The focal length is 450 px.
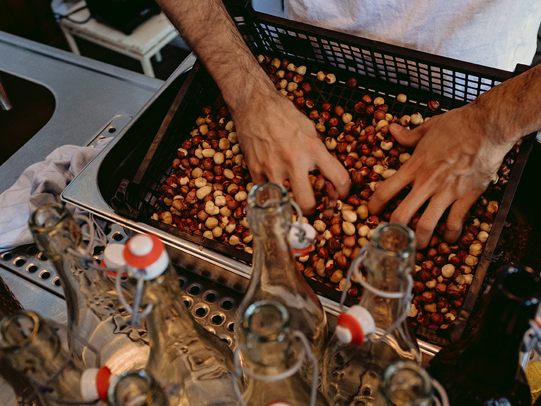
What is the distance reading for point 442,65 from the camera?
34.6 inches

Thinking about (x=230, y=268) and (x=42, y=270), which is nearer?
(x=230, y=268)

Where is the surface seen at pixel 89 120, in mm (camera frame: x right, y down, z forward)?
(-493, -225, 1227)

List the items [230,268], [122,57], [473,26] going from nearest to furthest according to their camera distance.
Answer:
[230,268] < [473,26] < [122,57]

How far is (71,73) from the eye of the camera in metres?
1.34

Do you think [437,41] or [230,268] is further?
[437,41]

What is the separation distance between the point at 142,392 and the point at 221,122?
0.76 metres

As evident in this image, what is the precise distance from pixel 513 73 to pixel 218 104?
0.62 meters

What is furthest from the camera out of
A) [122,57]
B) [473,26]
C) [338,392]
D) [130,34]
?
[122,57]

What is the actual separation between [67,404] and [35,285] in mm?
518

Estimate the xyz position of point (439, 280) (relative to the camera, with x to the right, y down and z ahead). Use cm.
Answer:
(30, 14, 79)

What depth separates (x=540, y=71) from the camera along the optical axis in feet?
2.52

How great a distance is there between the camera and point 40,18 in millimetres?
2487

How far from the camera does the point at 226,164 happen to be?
1.02m

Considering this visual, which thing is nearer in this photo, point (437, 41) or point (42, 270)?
point (42, 270)

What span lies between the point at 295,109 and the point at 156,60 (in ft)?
6.95

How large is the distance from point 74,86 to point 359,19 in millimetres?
822

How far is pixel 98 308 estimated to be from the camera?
576 millimetres

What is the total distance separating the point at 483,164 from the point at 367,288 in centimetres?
50

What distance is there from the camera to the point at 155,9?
2.38 m

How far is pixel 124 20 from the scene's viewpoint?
223 centimetres

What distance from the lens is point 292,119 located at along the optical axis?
3.02 feet

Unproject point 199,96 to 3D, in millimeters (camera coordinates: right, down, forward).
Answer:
(-170, -256, 1087)
